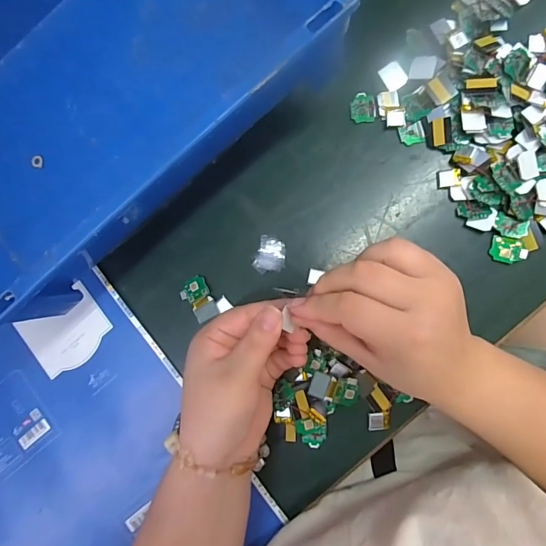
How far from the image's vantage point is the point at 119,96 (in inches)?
11.50

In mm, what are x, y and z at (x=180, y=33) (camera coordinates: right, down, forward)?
(-70, -180, 287)

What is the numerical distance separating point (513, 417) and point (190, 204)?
295 mm

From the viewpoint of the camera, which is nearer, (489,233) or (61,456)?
(489,233)

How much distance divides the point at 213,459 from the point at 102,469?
0.525 feet

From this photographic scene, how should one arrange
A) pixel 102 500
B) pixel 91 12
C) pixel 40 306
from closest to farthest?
1. pixel 40 306
2. pixel 91 12
3. pixel 102 500

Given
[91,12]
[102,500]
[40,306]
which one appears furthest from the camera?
[102,500]

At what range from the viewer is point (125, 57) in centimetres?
29.2

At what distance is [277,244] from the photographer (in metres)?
0.343

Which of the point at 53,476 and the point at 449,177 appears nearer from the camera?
the point at 449,177

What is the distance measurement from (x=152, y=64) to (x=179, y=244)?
0.147m

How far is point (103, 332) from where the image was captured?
14.16 inches

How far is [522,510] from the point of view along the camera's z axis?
24.2 centimetres

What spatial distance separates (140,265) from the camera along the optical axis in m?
0.357

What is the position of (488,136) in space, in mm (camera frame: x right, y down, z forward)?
(174, -111, 315)

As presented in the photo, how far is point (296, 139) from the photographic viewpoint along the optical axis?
1.125 feet

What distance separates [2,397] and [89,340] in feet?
0.330

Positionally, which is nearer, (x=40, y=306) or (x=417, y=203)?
(x=40, y=306)

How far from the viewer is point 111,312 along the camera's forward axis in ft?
1.174

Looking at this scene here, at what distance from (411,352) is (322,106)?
22.5 centimetres

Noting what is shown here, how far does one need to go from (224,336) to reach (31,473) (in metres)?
0.244

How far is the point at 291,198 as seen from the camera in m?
0.343

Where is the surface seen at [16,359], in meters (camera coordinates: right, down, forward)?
(-0.237, 0.079, 0.367)
